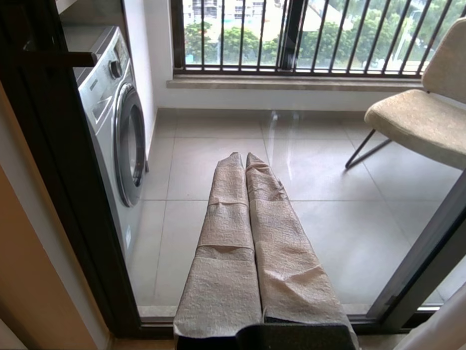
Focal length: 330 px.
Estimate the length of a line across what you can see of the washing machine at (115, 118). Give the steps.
Real size ≈ 83.7 cm
Edge pixels: (92, 26), (140, 219)
Apparent size = √((140 - 92)² + (219 - 26)²) = 199 px
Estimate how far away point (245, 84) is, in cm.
211.1
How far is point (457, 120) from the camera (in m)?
1.675
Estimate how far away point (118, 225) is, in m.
1.188
